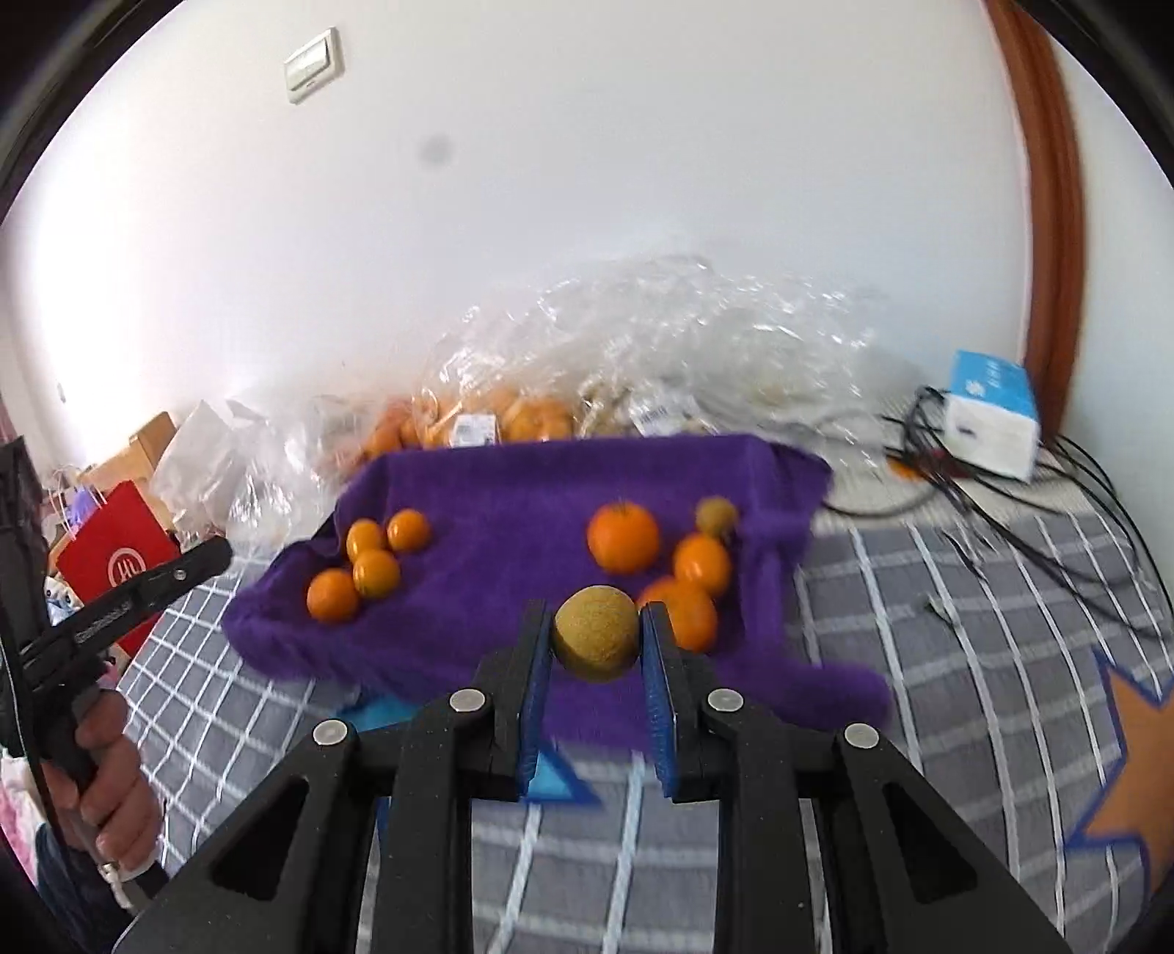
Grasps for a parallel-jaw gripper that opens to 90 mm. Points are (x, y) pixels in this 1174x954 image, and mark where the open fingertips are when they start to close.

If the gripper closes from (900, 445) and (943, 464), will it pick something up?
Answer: Yes

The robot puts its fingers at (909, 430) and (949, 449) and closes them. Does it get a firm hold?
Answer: No

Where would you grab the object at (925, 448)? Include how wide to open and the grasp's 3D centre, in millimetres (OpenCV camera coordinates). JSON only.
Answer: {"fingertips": [[902, 434], [942, 474]], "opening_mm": 60, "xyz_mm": [262, -38, 294]}

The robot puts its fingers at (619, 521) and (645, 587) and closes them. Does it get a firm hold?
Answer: Yes

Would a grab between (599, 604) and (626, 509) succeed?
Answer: Yes

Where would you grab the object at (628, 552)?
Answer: [[561, 569], [688, 532]]

